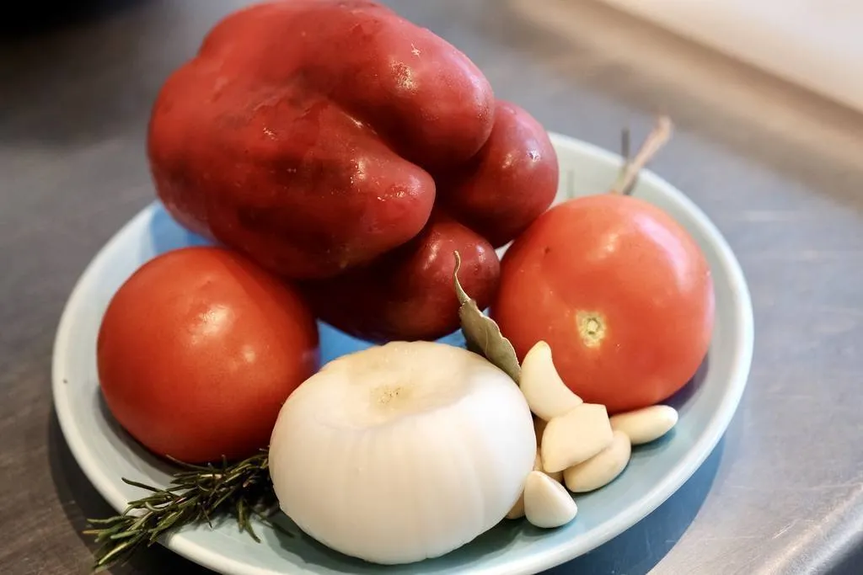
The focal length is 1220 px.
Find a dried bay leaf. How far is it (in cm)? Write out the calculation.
Position in the image: (483, 331)
Opposite edges: (454, 253), (514, 381)
Size in the image = sqrt((514 - 454)^2 + (381 - 253)^2) = 141 px
Physical size: about 4.6 cm
Depth = focal length * physical size / size in the image = 1220 * 4.6 / 141 = 39.8 cm
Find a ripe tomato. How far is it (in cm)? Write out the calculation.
Position in the image: (204, 354)
Opposite edges: (112, 413), (295, 292)
Size in the image = sqrt((295 - 112)^2 + (413 - 292)^2) = 219 px
Physical size: about 7.3 cm
Depth = focal length * physical size / size in the image = 1220 * 7.3 / 219 = 40.7 cm
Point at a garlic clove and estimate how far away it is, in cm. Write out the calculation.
Position in the image: (575, 437)
Opposite edges: (542, 462), (608, 412)
Size in the image = sqrt((608 - 542)^2 + (462 - 412)^2) = 83 px
Physical size: about 2.6 cm
Depth = focal length * physical size / size in the image = 1220 * 2.6 / 83 = 38.2 cm
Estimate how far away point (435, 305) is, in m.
0.415
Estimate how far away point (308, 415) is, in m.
0.372
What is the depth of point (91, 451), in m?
0.406
